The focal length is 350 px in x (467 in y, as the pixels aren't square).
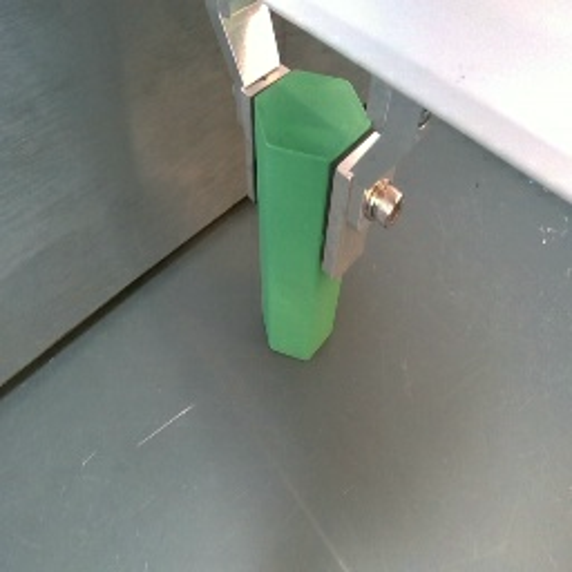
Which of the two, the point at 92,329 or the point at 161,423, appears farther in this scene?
the point at 92,329

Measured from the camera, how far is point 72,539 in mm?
151

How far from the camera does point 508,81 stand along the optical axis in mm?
61

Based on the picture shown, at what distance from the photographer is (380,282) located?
0.697 feet

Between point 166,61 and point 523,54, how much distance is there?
20.1 cm

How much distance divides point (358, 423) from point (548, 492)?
0.279 ft

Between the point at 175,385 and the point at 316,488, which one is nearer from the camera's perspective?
the point at 316,488

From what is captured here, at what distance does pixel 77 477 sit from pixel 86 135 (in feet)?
0.44

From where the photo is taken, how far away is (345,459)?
0.538 ft

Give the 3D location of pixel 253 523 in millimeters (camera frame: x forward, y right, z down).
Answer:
(152, -11, 77)

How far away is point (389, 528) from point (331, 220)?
103 mm

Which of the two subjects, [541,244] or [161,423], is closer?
[161,423]

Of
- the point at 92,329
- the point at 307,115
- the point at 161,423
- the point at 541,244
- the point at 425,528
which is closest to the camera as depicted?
the point at 307,115

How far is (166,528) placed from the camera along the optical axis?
0.15 meters

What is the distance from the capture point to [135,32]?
0.663ft

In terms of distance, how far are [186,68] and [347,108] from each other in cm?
13.2

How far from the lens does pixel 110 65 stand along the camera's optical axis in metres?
0.20

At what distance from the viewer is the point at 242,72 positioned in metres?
0.13

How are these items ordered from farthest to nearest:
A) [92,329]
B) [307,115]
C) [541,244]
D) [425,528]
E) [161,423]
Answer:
[541,244] > [92,329] > [161,423] > [425,528] > [307,115]

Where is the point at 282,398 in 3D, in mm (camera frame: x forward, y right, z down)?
(179, 2, 42)

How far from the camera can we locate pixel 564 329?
19.4cm

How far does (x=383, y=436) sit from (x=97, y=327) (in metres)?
0.16

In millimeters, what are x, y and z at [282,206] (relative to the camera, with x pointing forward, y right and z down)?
(132, 1, -23)
